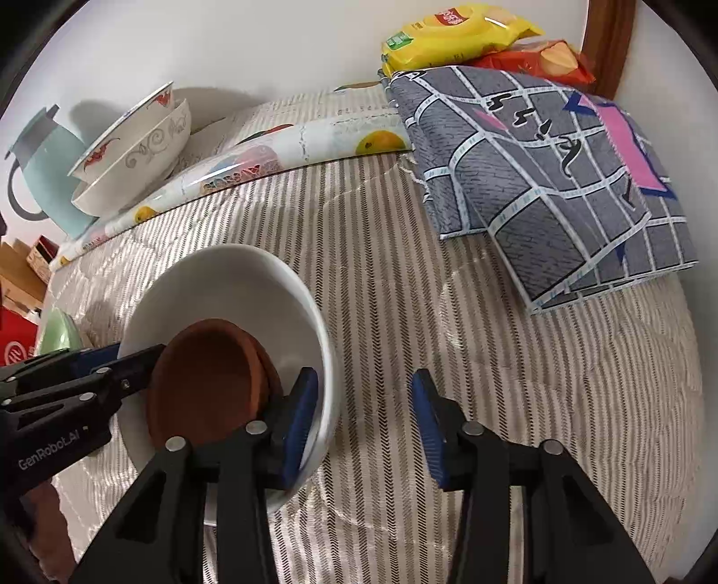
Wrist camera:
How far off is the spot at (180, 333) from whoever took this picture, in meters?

0.112 meters

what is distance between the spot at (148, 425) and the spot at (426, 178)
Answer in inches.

8.2 inches

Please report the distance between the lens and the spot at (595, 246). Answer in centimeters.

10.4 centimeters

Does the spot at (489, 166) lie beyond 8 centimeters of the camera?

yes

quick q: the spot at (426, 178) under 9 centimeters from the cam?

no

